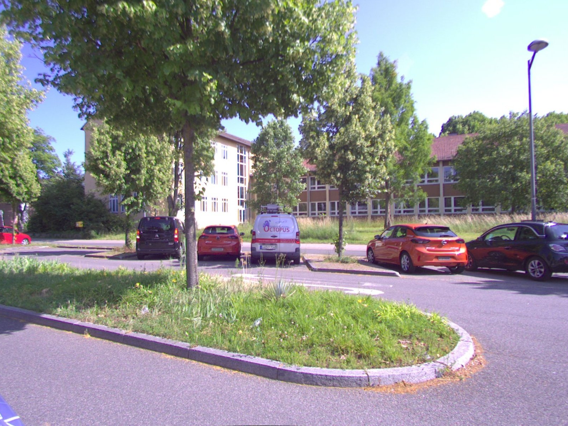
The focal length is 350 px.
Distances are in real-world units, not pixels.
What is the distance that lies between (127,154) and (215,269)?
32.7 feet

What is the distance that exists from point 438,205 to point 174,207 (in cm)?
3579

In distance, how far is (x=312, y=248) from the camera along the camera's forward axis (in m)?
18.8

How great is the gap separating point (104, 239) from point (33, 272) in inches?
981

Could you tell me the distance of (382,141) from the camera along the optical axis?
11957 mm

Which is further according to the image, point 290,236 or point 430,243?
point 290,236

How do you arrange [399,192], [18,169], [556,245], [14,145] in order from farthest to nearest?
[399,192], [18,169], [14,145], [556,245]

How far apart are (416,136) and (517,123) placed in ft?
24.3

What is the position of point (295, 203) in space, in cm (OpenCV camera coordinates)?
(122, -99, 4034)

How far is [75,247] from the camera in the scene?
76.2 ft

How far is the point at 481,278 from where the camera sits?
9.34m

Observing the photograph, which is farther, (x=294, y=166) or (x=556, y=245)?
(x=294, y=166)

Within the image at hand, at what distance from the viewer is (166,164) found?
1809cm

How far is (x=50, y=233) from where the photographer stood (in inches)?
1313

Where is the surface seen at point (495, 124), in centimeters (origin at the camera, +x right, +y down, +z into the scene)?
(1680, -684, 2930)

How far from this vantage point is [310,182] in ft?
166

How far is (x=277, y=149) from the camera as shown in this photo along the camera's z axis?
136ft

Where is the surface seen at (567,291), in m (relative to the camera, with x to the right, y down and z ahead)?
(5.63, 1.53, 7.41)

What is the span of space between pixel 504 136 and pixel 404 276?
81.3 ft

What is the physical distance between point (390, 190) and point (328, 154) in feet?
8.53

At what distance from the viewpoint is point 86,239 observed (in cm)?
3052

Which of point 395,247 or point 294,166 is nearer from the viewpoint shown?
point 395,247

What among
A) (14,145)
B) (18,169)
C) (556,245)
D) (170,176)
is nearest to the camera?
(556,245)
